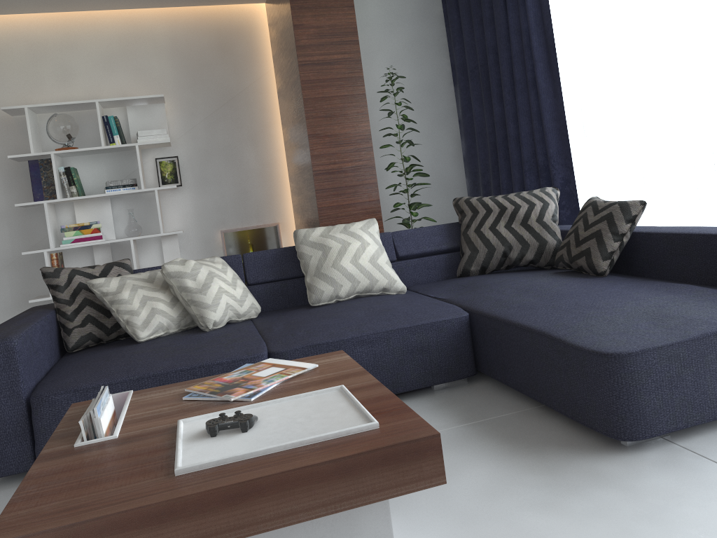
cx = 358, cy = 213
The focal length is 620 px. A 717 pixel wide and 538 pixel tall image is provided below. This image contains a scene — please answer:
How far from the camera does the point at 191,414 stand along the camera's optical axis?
1.52 meters

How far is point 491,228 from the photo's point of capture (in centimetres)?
333

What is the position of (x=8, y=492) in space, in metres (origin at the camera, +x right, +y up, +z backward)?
(-1.16, -0.92, -2.05)

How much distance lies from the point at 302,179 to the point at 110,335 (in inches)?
84.4

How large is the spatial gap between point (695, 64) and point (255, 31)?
3491 mm

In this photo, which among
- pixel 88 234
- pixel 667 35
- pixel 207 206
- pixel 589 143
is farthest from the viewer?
pixel 207 206

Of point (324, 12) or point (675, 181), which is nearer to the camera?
point (675, 181)

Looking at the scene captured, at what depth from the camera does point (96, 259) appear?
16.2ft

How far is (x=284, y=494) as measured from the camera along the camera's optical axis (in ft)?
3.67

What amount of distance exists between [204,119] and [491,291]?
10.9 ft

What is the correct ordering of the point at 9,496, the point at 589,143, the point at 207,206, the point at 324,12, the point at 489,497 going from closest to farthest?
the point at 489,497
the point at 9,496
the point at 589,143
the point at 324,12
the point at 207,206

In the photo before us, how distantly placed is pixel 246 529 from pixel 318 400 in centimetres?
41

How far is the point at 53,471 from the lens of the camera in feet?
4.16

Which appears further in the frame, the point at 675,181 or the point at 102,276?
the point at 675,181

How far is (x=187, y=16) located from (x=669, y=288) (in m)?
4.32

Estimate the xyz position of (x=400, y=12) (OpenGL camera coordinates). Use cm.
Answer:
(38, 180, -555)

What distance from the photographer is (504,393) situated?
7.77ft

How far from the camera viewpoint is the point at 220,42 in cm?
525

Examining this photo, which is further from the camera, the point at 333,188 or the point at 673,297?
the point at 333,188

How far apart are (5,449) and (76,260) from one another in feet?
10.0

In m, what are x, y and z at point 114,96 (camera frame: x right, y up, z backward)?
(-1.98, 0.95, -5.02)

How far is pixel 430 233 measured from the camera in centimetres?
350

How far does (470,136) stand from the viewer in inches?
216
